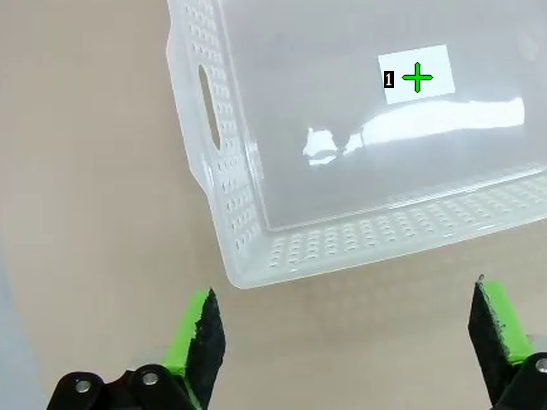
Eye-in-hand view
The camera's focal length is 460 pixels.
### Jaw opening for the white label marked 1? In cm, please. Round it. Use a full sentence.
From the image, the width of the white label marked 1 is estimated at 4 cm.

